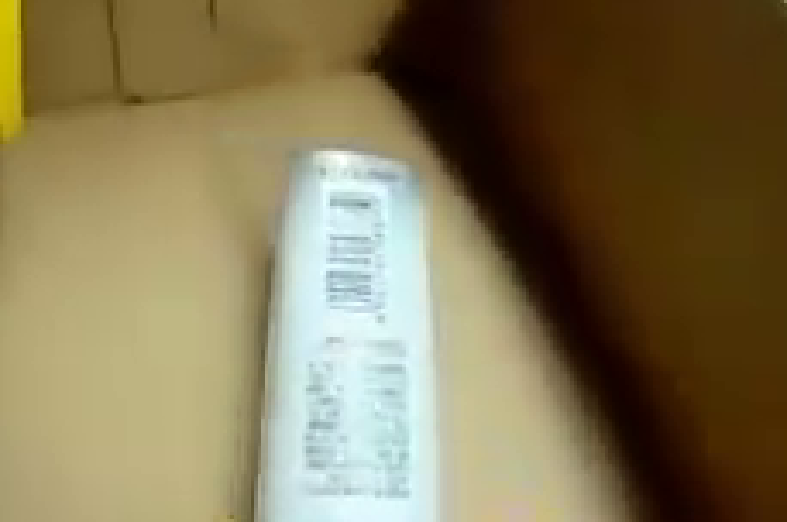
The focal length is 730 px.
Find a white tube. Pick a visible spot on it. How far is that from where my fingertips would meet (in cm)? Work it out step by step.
Where the fingertips would meet: at (372, 510), depth ~ 12.8 cm
White tube: at (348, 509), depth ~ 10.5 cm
Forward = object depth - fingertip depth = 10.5 - 12.8 = -2.3 cm
Right of the fingertips ~ -0.6 cm
Down from the fingertips ~ -1.0 cm
Distance = sqrt(forward**2 + right**2 + down**2) = sqrt((-2.3)**2 + (-0.6)**2 + (-1.0)**2) = 2.6 cm
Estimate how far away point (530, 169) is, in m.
0.178
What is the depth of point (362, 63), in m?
0.206
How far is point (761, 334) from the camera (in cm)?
11.4
